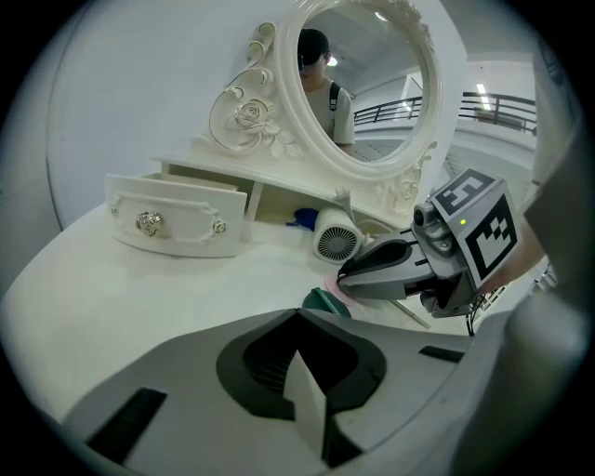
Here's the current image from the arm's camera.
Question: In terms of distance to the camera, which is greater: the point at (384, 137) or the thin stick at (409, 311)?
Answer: It would be the point at (384, 137).

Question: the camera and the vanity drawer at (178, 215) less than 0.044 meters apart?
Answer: No

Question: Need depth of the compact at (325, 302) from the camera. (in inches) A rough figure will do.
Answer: It's about 5 inches away.

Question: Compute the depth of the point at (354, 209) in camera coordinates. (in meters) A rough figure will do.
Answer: I'd say 0.26 meters.

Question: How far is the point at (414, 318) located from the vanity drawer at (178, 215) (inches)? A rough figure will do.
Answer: I get 13 inches.

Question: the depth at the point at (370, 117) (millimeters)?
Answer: 3274 millimeters, roughly.

